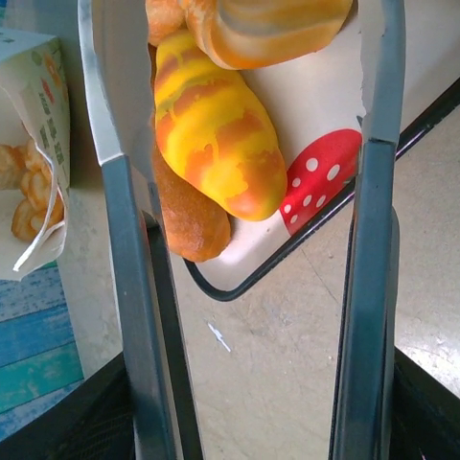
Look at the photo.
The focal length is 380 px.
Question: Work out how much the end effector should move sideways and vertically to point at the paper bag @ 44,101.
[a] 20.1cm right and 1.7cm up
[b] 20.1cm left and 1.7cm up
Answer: b

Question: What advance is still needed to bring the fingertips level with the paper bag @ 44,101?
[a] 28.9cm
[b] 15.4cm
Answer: a

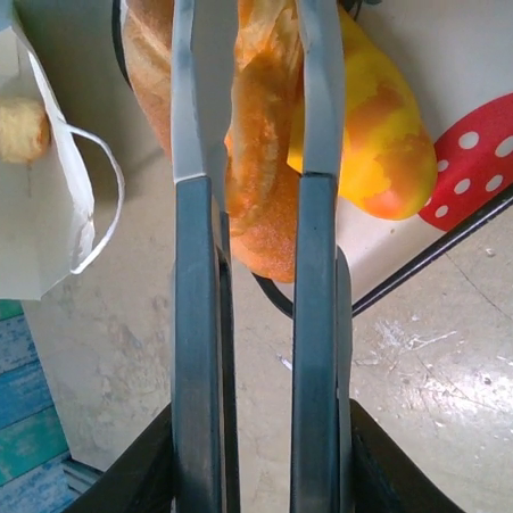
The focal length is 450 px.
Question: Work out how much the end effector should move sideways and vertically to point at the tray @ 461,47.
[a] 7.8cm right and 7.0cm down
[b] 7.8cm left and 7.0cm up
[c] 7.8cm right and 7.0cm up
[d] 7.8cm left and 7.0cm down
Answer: c

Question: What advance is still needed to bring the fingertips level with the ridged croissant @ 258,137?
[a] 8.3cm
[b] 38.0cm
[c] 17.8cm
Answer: a

